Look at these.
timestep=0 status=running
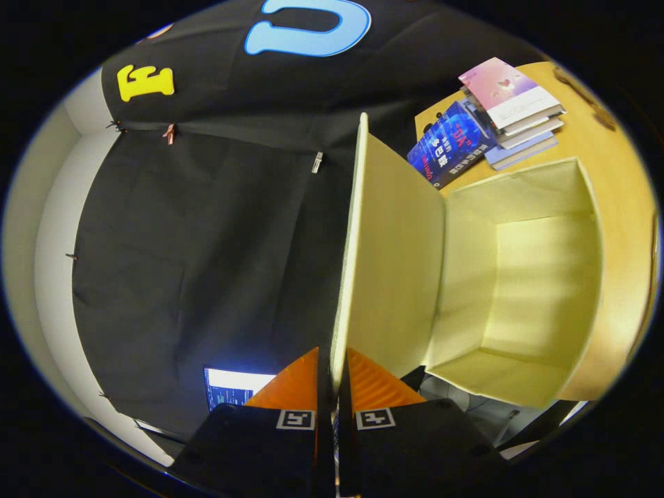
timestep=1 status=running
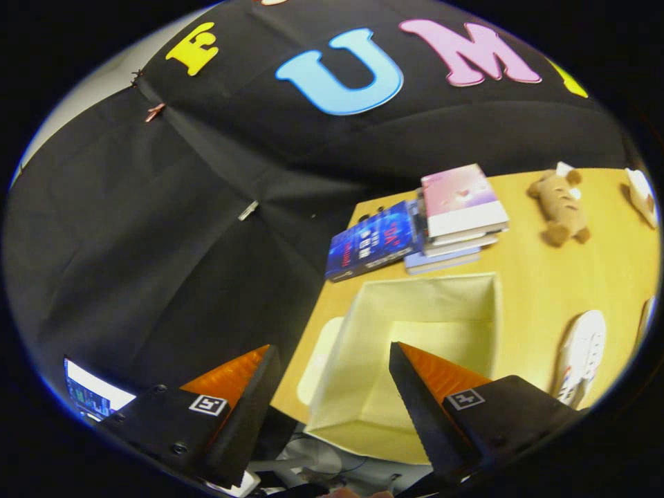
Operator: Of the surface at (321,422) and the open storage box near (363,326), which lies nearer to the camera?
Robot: The surface at (321,422).
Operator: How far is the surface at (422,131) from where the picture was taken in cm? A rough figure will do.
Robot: 54 centimetres.
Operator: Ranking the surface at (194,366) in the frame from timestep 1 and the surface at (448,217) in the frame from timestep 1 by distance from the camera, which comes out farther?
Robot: The surface at (194,366) in the frame from timestep 1.
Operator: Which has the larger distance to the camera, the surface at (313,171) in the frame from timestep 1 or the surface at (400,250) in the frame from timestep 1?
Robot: The surface at (313,171) in the frame from timestep 1.
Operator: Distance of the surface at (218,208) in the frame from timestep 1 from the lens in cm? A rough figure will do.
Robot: 84 centimetres.
